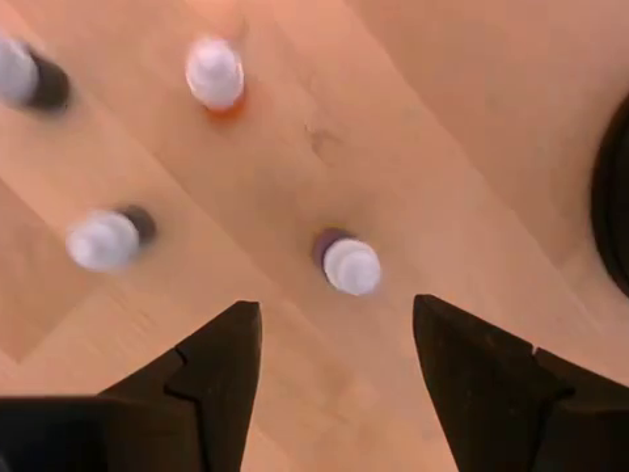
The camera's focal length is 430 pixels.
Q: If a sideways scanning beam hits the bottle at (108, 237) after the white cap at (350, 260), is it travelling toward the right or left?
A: left
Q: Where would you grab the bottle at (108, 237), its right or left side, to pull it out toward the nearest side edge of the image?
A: left
